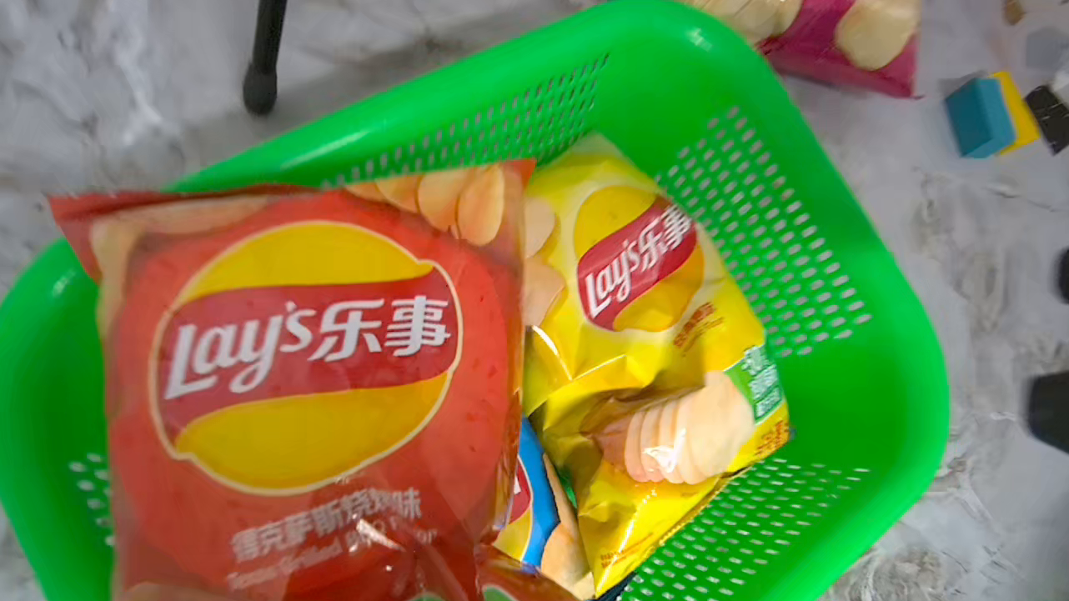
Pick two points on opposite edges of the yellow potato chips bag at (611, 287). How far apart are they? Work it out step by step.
Actual size ~ 16.7 cm
Edge pixels: (561, 157), (698, 508)
Size in pixels = sqrt((698 - 561)**2 + (508 - 157)**2) = 377 px
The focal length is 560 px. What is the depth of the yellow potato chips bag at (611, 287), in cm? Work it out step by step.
Depth = focal length * actual size / size in pixels = 560 * 16.7 / 377 = 24.8 cm
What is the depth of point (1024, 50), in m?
0.510
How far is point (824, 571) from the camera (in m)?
0.241
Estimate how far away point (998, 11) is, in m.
0.515
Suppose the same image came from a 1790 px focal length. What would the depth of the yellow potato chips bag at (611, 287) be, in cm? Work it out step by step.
Depth = focal length * actual size / size in pixels = 1790 * 16.7 / 377 = 79.3 cm
